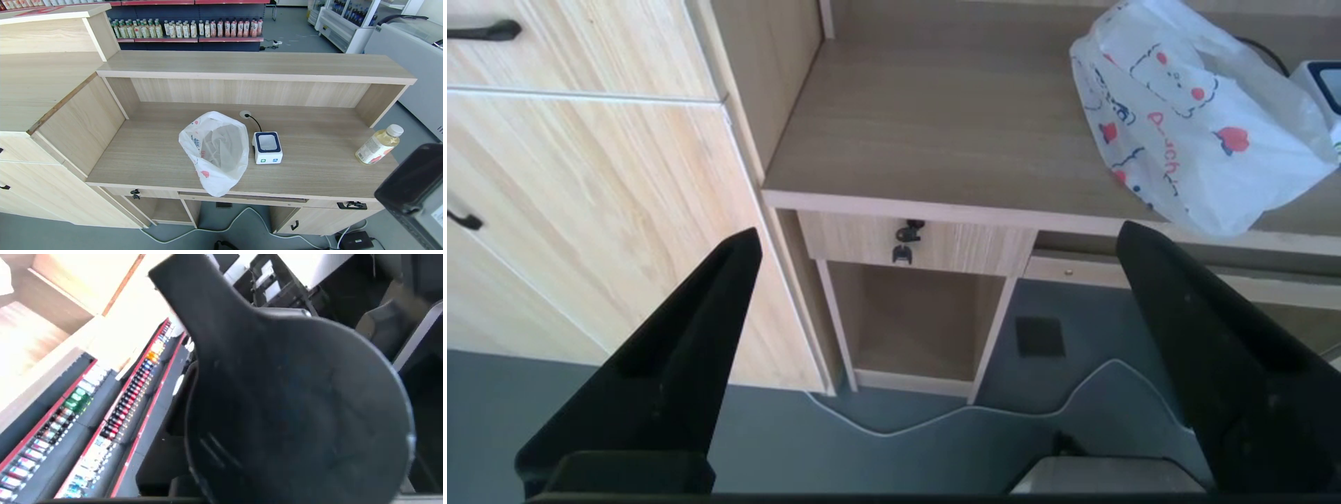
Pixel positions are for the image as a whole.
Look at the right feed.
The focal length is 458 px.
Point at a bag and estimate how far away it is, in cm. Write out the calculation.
Position in the image: (1201, 119)
Endpoints: (1085, 35), (1292, 199)
Apparent size = √((1292 - 1085)² + (199 - 35)²) = 264 px
Real size ≈ 22.4 cm
Distance = focal length × real size / apparent size = 458 × 22.4 / 264 = 38.9 cm
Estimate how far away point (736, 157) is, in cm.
41.5
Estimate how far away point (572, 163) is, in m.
0.441
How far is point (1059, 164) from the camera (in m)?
0.477
